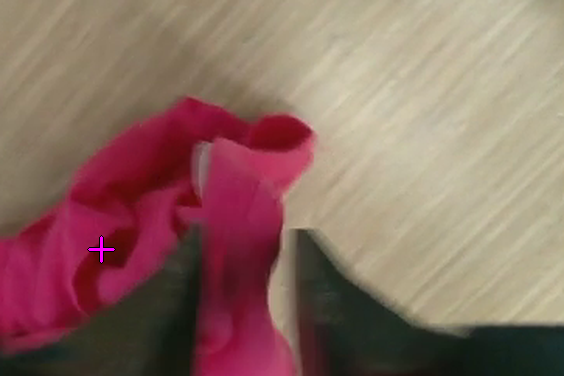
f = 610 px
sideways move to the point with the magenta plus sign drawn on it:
Left: 92 mm.
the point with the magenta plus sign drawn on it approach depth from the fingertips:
108 mm.
